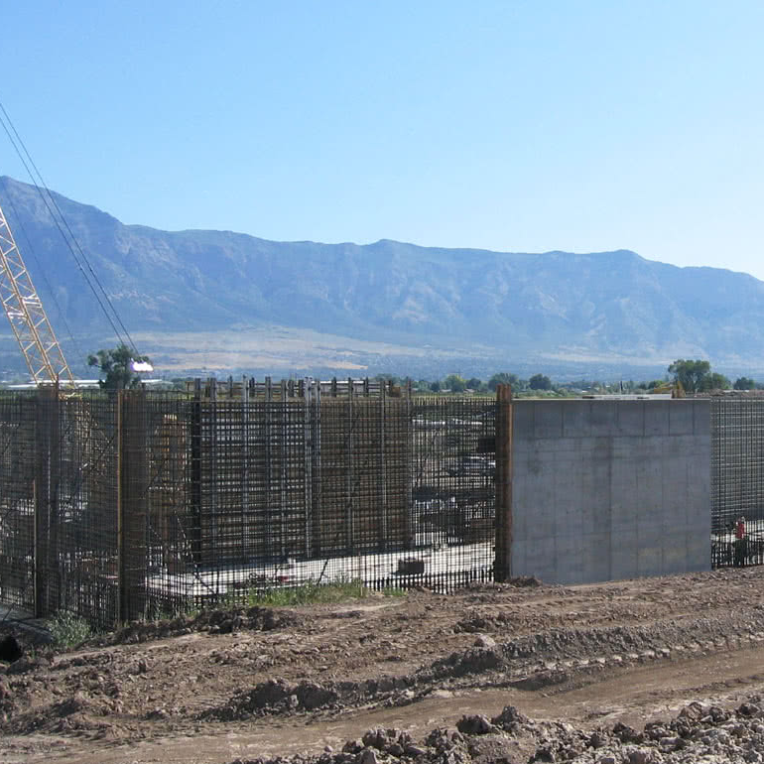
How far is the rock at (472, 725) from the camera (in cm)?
777.3
